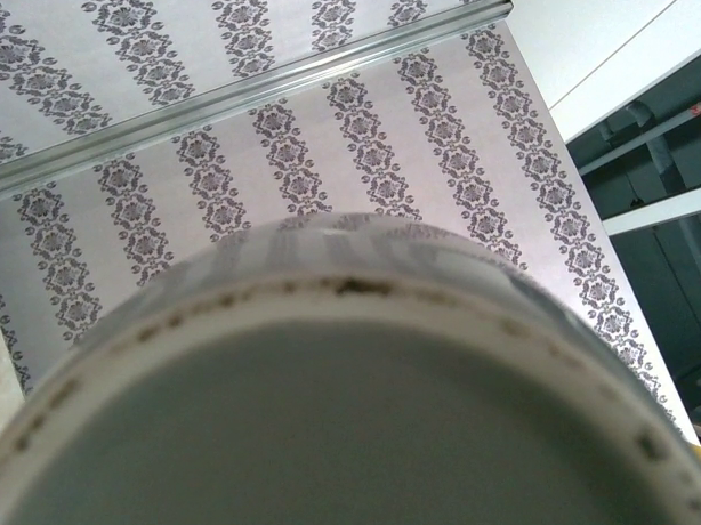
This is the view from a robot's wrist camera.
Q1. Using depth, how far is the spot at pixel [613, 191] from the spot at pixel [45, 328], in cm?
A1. 309.8 centimetres

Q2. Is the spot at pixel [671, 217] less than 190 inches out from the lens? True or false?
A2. true

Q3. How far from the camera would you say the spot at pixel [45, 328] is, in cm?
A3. 68.7 centimetres

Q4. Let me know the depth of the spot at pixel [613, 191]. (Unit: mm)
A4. 2853 millimetres

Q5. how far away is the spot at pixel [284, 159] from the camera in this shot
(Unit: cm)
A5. 75.0 centimetres

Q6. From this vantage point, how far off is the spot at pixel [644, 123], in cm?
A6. 217.4 centimetres

